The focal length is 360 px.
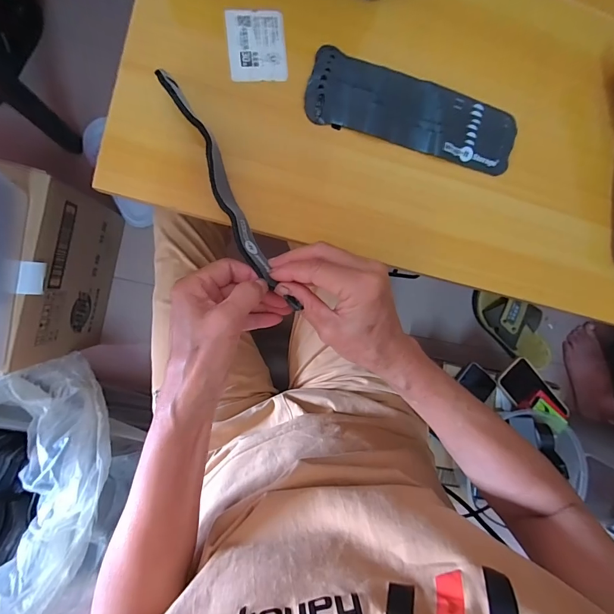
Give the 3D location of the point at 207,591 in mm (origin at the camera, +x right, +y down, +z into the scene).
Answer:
(-65, 185, 231)

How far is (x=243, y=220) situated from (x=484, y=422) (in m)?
0.259

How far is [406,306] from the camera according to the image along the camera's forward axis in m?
0.854

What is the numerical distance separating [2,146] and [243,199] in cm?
93.5

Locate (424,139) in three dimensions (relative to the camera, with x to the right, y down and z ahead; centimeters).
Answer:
(10.9, -15.5, 32.9)

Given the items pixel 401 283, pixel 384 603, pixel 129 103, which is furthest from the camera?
pixel 401 283

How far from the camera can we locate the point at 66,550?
0.435 meters

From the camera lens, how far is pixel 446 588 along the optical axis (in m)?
0.209

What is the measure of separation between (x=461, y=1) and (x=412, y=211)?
21.4 cm

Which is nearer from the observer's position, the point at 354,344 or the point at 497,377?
the point at 354,344

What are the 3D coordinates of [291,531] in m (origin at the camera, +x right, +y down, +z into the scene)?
(-0.012, 0.177, 0.281)

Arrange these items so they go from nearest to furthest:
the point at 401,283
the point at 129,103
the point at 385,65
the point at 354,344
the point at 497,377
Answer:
1. the point at 354,344
2. the point at 129,103
3. the point at 385,65
4. the point at 497,377
5. the point at 401,283

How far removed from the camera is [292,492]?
30.9 cm

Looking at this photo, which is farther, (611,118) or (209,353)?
(611,118)

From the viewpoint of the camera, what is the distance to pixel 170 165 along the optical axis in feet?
0.988

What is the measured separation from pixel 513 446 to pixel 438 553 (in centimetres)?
11.6

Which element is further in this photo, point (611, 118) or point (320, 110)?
point (611, 118)

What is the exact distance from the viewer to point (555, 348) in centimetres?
92.4

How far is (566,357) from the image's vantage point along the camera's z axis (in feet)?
3.023

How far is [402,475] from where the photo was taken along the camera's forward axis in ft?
1.088

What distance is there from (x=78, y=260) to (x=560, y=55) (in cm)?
70.9

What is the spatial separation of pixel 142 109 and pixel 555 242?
16.14 inches

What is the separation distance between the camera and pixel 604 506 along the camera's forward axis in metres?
1.006
